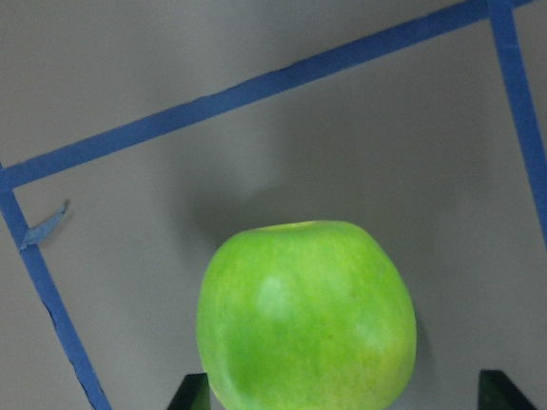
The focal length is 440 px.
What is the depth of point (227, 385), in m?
0.143
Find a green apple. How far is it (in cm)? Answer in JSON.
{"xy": [307, 325], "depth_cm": 13.4}
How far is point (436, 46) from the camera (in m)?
0.189
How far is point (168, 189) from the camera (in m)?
0.202
